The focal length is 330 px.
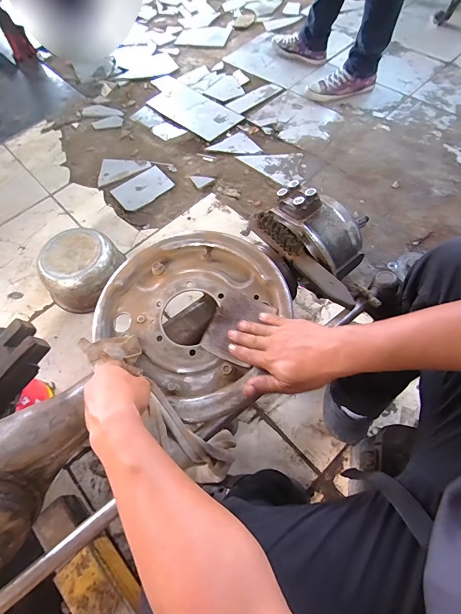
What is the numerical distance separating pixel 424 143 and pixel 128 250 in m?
1.043

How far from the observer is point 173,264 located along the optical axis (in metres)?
0.559

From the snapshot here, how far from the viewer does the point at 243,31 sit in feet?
5.068

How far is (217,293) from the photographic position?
0.526m

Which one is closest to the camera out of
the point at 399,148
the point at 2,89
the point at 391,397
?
the point at 391,397

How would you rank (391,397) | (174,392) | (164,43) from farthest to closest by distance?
(164,43), (391,397), (174,392)

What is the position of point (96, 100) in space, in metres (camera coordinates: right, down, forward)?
(-0.555, -0.856, 1.390)

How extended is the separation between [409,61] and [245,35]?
73.5 centimetres

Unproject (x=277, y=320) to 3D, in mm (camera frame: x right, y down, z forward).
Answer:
(66, 19, 464)

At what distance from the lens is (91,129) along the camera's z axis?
1297 mm

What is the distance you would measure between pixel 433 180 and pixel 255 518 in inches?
43.51

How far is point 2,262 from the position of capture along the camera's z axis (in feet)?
3.361

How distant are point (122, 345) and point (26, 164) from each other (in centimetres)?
109.0

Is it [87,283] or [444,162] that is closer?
[87,283]

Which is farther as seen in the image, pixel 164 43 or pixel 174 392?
pixel 164 43

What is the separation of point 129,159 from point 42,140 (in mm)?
372

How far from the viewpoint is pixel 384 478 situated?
1.313ft

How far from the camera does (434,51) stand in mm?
1339

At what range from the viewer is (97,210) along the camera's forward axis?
1.112 metres

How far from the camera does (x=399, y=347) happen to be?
1.144ft

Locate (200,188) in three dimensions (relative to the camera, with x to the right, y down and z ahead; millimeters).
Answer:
(-102, -398, 1128)

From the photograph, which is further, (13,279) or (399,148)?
(399,148)

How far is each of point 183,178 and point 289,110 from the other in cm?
49.4
